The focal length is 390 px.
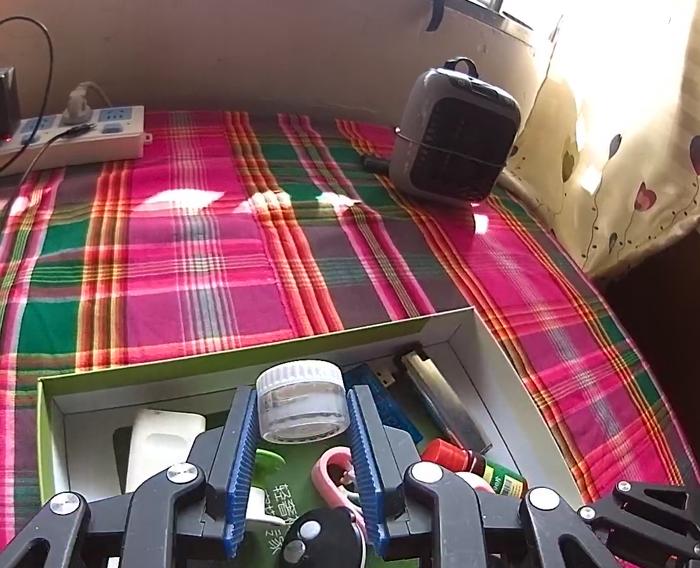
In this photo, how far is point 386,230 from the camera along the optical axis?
337 mm

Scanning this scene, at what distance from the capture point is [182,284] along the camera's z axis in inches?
9.04

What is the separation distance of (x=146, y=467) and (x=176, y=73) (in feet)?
1.460

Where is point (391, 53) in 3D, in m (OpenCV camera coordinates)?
(0.066, -0.313, 0.467)

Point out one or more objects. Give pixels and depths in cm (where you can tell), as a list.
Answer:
- small round clear jar [298, 402]
- shallow green-walled cardboard box [148, 373]: 15.4 cm

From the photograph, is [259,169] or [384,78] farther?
[384,78]

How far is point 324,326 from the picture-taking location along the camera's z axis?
244mm

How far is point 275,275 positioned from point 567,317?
0.277 m

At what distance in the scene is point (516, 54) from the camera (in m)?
0.512

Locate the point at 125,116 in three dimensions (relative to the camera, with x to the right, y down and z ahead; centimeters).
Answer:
(-21.5, -16.9, 31.5)

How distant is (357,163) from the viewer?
0.417 m

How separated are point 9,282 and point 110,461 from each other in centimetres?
14.4

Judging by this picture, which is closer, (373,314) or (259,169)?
(373,314)

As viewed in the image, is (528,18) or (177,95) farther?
(528,18)

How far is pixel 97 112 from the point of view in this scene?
0.309 meters

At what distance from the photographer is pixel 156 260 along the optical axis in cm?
23.6

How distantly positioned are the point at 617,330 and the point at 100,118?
580 millimetres

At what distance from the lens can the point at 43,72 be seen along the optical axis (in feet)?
1.037
